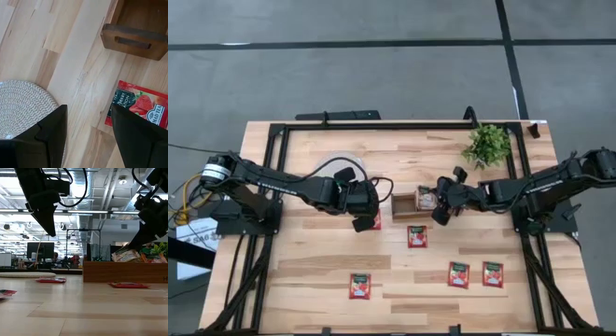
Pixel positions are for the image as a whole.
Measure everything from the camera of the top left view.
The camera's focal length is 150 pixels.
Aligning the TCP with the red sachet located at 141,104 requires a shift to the right.
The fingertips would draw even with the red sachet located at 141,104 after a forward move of 0.085 m.
